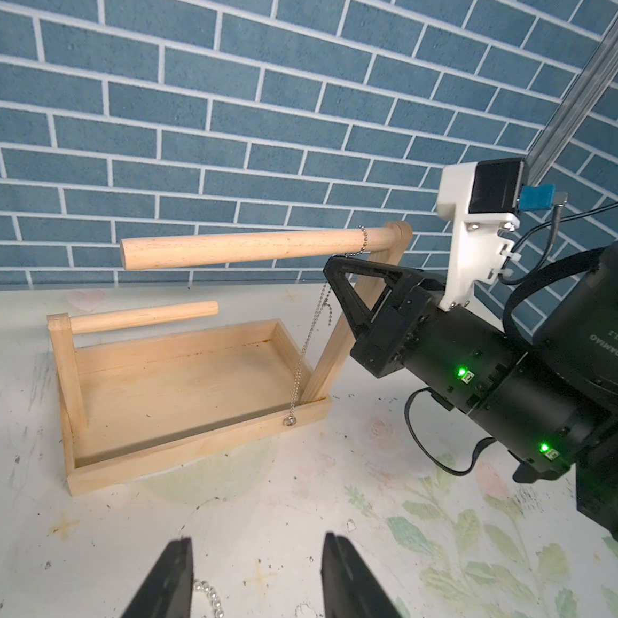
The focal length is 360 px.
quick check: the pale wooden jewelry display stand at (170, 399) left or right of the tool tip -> left
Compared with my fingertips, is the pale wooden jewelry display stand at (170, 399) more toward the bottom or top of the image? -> top
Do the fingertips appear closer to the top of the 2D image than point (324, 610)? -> yes
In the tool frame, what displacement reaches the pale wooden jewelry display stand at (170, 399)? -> left: 0.105 m, down: 0.170 m and forward: 0.296 m
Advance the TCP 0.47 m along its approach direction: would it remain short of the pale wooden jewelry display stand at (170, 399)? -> no
